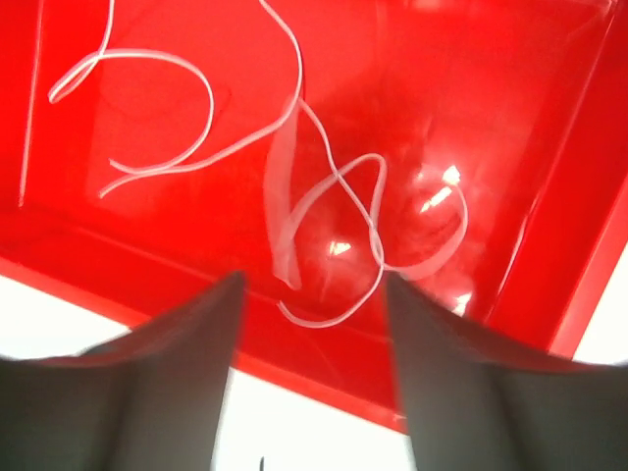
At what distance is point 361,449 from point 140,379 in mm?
294

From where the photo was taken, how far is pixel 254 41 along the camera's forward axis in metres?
0.272

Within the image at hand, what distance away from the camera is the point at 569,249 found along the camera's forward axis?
0.208 meters

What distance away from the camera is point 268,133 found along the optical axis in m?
0.280

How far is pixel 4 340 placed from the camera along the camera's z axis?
36.7 centimetres

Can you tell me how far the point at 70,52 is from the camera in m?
0.301

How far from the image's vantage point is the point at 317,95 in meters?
0.270

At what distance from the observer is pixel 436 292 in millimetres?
273

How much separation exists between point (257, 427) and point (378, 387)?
0.461 ft

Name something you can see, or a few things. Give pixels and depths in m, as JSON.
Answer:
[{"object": "tray", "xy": [147, 245], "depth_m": 0.312}]

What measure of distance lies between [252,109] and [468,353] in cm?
25.0

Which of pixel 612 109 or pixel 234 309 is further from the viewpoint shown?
pixel 612 109

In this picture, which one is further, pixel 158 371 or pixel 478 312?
pixel 478 312

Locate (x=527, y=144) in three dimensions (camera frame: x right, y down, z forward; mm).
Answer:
(138, -62, 247)

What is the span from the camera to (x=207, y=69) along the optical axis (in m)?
0.283

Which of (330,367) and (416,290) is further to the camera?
(330,367)

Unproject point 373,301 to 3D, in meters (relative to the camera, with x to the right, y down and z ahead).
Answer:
(0.043, 0.045, 0.283)
